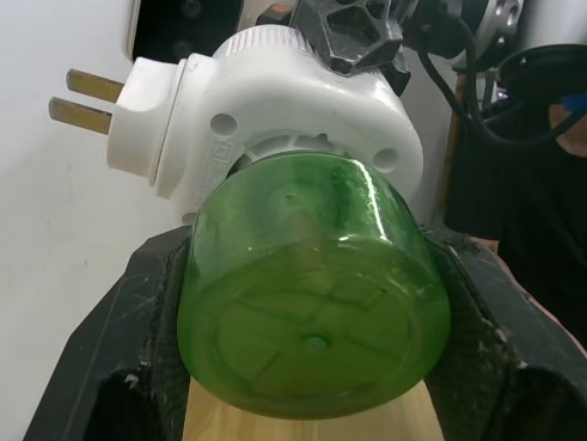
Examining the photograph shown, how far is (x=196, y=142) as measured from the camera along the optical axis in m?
0.102

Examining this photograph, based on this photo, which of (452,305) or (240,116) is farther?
(240,116)

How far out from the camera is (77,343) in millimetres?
62

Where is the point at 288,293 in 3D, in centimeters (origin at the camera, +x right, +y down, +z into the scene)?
(-0.1, 1.0, 6.8)

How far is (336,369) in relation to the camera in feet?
0.250

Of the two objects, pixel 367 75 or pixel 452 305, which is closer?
pixel 452 305

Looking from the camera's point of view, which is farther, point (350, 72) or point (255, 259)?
point (350, 72)

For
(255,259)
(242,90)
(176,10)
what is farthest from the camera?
(176,10)

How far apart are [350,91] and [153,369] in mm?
68

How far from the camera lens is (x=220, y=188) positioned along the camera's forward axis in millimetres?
85

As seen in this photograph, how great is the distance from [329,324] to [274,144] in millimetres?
45

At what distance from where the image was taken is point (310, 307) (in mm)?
70

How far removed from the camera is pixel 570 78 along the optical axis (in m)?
0.251

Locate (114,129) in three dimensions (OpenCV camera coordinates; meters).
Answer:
(-0.040, -0.020, 0.103)

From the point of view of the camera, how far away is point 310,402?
8.0 centimetres

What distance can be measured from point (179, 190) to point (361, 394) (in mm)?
61

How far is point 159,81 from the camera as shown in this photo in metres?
0.108

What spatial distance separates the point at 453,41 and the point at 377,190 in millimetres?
215

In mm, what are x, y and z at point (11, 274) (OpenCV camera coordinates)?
(-210, 40, 336)

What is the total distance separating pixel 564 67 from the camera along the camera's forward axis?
0.808 feet

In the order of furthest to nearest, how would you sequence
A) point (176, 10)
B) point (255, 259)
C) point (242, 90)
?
point (176, 10)
point (242, 90)
point (255, 259)

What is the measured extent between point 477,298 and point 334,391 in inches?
1.08
